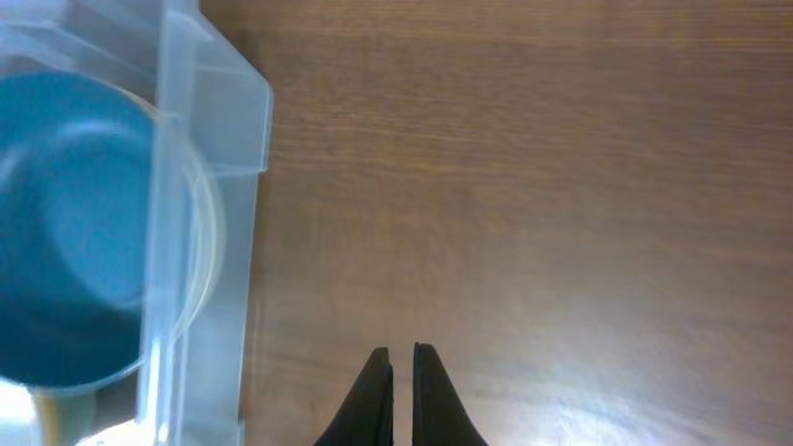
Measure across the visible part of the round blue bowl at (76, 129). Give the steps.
Actual size ≈ 19.7 cm
Edges: (76, 76), (76, 390)
Apparent size = 390 − 76 = 314 px
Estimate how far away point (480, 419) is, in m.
0.304
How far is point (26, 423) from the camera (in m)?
0.274
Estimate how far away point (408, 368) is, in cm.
7.8
